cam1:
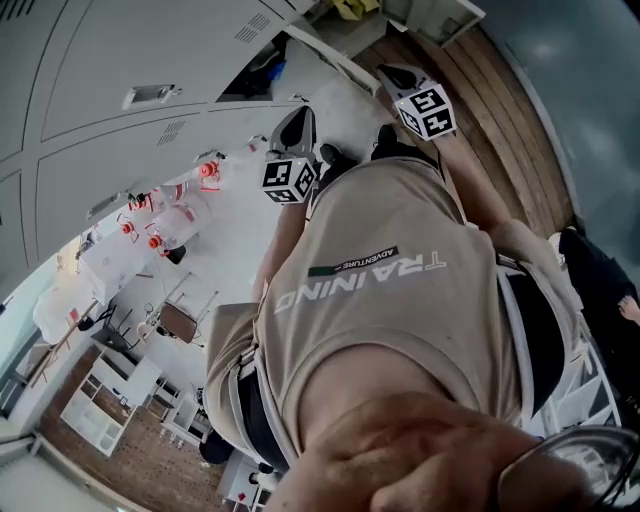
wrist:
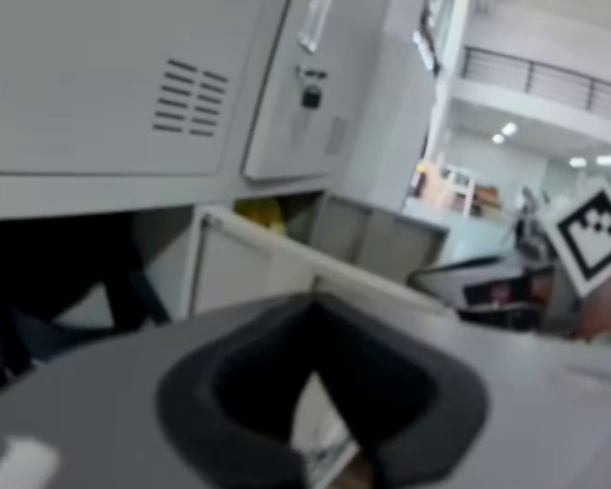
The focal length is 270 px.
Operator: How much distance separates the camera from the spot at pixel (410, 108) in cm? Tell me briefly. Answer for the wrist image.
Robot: Close to 56.8 centimeters.
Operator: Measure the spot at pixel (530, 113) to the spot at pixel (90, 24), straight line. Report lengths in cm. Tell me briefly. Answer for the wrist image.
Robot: Roughly 678.5 centimeters in a straight line.
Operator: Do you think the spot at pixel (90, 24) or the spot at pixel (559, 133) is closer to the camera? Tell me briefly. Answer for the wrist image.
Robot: the spot at pixel (90, 24)
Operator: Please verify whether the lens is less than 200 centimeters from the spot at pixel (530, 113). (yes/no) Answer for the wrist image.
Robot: No.
